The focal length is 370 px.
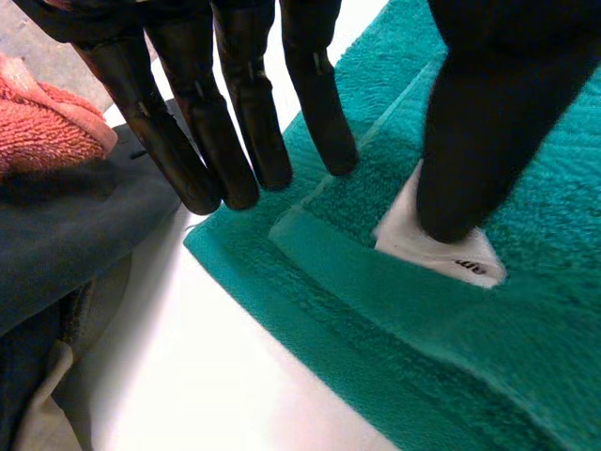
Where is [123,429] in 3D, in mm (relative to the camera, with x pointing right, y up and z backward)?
(-77, -87, -158)

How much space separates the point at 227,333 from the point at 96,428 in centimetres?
7.8

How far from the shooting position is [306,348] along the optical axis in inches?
5.16

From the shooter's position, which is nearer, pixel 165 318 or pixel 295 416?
pixel 295 416

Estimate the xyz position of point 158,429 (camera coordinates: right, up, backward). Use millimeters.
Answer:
(-58, -82, -149)

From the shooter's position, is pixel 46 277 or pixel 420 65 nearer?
pixel 46 277

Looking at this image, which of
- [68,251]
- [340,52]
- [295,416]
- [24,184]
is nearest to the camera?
[295,416]

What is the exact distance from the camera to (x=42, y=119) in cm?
15.4

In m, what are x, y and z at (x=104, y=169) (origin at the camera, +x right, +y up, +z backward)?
(-0.114, 0.034, -0.213)

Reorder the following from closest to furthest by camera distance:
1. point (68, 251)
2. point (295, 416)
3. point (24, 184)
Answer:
point (295, 416), point (68, 251), point (24, 184)

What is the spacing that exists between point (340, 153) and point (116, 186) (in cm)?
13.3

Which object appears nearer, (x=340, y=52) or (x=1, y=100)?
(x=1, y=100)

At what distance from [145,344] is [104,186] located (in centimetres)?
8.9

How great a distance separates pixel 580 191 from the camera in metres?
0.111

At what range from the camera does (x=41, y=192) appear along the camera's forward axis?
174mm

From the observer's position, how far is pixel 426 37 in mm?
182

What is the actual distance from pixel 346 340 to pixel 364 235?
4.0 cm

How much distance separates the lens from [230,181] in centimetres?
12.5

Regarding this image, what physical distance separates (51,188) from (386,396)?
178 mm

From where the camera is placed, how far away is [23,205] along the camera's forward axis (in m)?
0.164

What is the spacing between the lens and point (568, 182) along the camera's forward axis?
0.114 meters

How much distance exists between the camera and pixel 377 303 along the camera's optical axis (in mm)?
124

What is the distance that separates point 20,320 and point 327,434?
0.110m
